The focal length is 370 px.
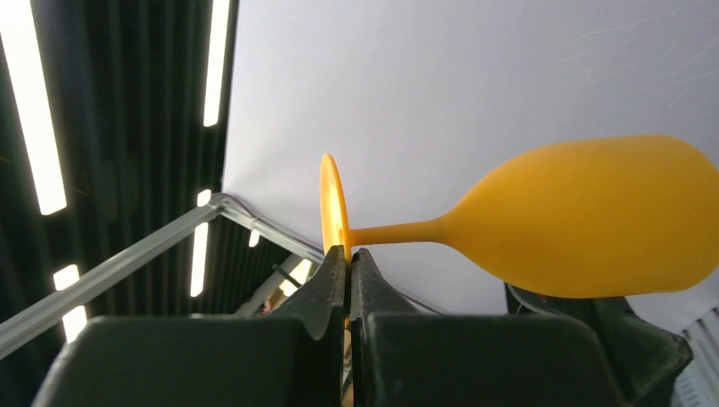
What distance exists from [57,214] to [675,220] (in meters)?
2.177

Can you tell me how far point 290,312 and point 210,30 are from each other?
2364 mm

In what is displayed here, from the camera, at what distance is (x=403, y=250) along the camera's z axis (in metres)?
0.751

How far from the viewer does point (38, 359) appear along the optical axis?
6.592 ft

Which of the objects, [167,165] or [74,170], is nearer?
[74,170]

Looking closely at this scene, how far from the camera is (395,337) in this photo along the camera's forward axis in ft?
0.105

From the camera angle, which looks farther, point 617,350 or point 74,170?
point 74,170

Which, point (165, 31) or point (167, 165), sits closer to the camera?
point (165, 31)

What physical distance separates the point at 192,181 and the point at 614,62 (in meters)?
2.451

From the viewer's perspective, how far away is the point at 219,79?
226.5cm

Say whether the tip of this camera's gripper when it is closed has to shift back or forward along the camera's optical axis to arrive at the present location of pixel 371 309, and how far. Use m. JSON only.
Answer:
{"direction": "back", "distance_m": 0.069}

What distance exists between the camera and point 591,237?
0.492 ft

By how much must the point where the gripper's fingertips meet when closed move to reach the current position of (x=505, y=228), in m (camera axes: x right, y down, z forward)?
(0.067, -0.009, 0.007)

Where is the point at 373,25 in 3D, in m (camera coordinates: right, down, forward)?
(0.029, -0.286, 0.571)

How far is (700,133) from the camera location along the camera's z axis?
484 mm

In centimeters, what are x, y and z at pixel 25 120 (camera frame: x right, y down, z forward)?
(-126.0, -33.3, 138.5)

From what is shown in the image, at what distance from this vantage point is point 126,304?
248.0 centimetres

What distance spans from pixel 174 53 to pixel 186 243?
4.736 feet

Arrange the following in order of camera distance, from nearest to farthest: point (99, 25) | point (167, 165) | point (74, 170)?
point (99, 25)
point (74, 170)
point (167, 165)

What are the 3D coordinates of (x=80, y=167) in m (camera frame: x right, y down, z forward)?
(-1.300, -0.192, 1.715)

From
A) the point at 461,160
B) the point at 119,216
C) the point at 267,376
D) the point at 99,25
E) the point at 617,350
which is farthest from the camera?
the point at 119,216

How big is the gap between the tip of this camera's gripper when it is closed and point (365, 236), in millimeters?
10

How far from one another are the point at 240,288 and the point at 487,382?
3916 millimetres

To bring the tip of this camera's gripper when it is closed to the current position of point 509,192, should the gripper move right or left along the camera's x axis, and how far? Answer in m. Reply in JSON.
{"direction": "right", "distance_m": 0.071}

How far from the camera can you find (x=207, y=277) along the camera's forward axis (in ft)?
10.462

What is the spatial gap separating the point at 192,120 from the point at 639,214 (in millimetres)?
2414

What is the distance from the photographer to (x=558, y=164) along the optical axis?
16.1 centimetres
